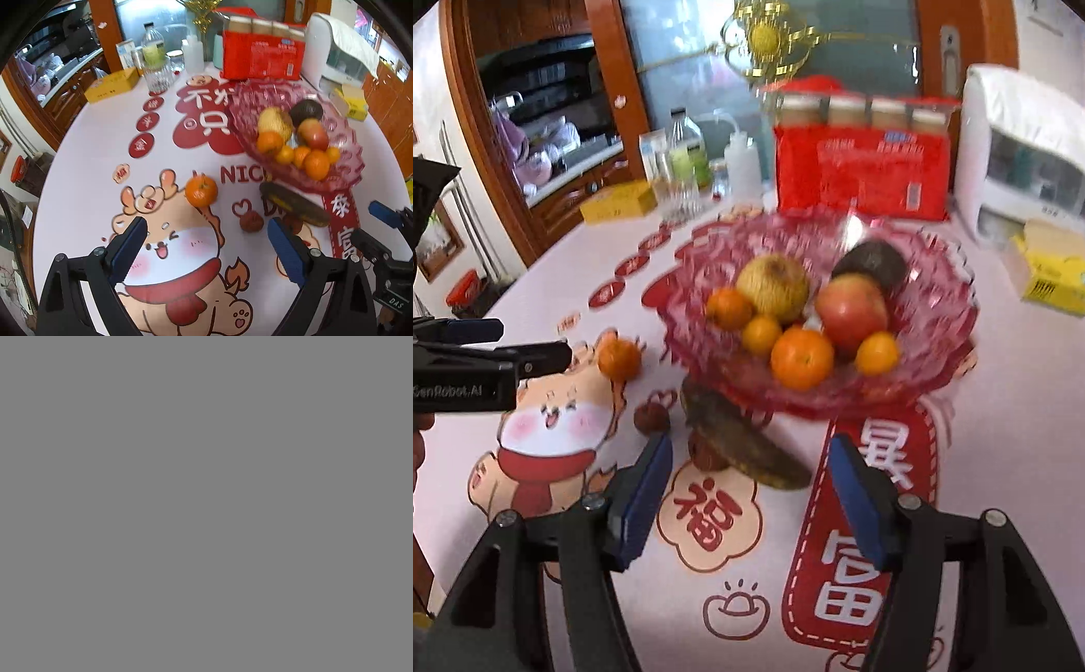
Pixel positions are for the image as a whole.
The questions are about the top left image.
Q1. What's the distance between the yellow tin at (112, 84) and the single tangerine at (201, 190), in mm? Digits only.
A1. 444

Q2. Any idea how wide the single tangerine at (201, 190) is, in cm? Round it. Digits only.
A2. 4

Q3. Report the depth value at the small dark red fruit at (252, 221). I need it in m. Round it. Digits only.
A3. 0.19

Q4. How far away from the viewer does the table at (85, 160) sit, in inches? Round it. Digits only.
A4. 11

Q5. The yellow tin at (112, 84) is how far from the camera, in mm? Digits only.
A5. 369

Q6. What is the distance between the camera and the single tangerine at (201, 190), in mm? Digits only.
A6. 200

